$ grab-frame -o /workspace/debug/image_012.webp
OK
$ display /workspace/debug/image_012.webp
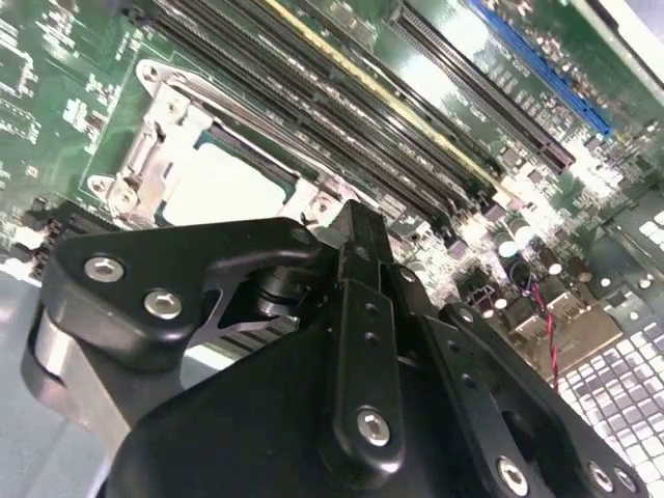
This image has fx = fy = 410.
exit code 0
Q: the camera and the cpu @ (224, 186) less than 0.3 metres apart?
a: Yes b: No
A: a
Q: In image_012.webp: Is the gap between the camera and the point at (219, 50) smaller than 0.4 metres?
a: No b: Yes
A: b
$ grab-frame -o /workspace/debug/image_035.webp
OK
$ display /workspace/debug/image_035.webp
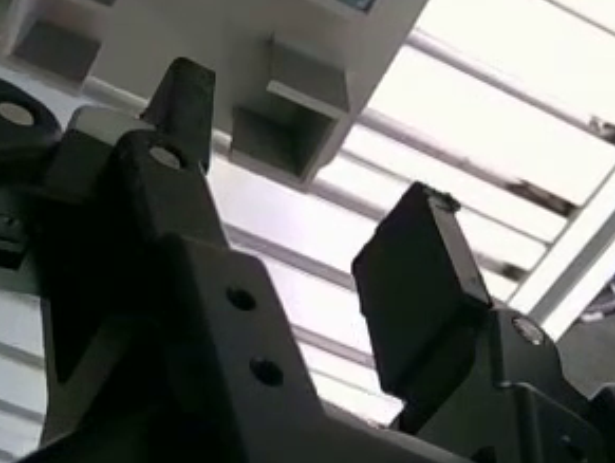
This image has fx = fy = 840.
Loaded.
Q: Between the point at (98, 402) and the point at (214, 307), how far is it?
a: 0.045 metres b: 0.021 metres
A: b
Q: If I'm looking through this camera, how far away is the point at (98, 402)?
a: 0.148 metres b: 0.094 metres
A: b
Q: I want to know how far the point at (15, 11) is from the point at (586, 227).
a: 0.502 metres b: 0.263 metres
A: b
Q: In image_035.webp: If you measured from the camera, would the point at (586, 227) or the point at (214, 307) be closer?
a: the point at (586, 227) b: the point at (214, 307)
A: b
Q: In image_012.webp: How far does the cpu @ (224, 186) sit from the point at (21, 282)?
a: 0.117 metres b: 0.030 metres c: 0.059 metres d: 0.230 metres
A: a
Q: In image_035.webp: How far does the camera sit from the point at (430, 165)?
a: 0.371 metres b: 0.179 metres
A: a
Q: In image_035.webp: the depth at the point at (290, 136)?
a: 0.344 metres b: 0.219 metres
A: a
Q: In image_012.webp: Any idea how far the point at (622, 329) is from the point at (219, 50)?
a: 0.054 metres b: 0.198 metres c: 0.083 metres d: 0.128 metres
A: b
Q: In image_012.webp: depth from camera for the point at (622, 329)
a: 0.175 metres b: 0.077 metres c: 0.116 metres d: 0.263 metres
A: a
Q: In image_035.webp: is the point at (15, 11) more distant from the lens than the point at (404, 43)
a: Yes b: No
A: b
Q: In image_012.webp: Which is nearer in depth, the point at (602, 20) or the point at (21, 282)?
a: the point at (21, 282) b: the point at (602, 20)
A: b
